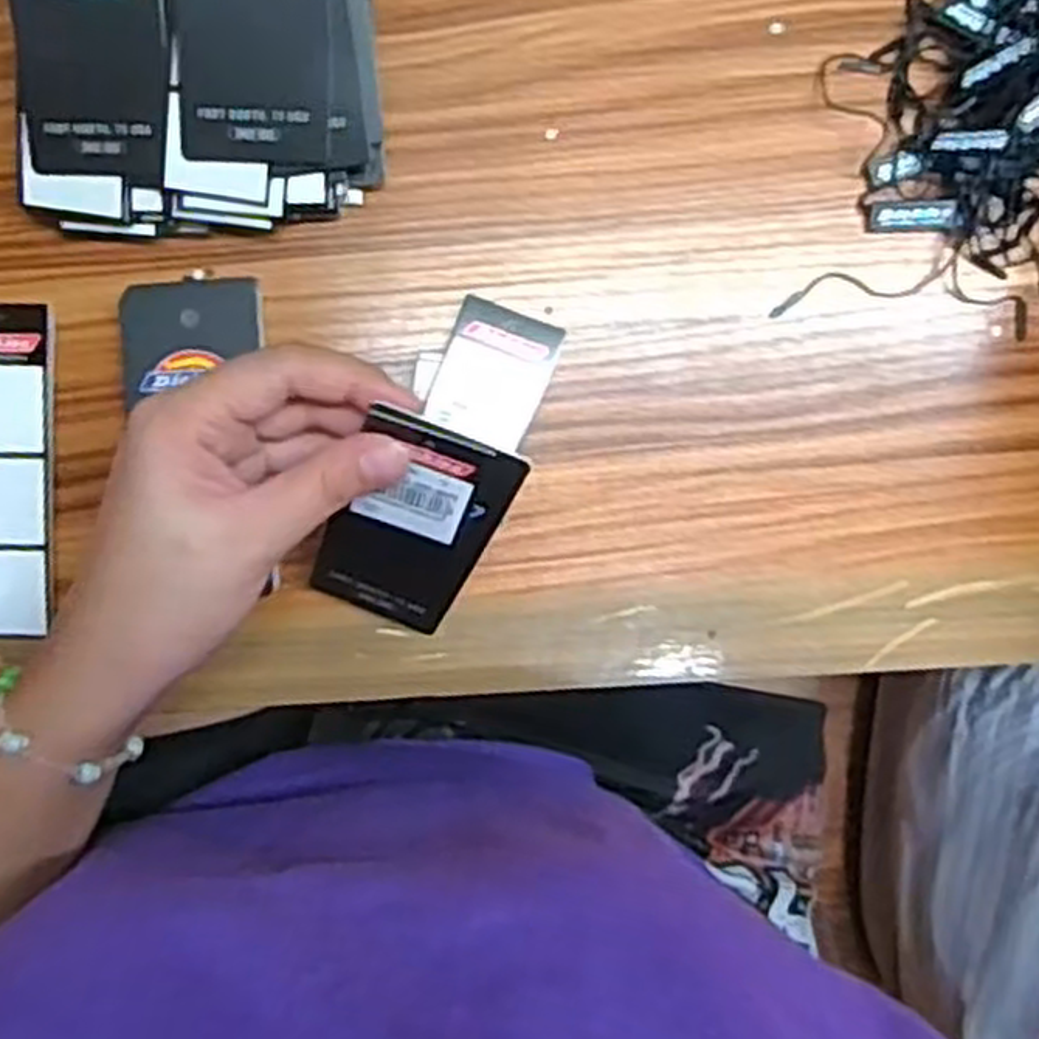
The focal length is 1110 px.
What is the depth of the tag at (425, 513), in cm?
35.6
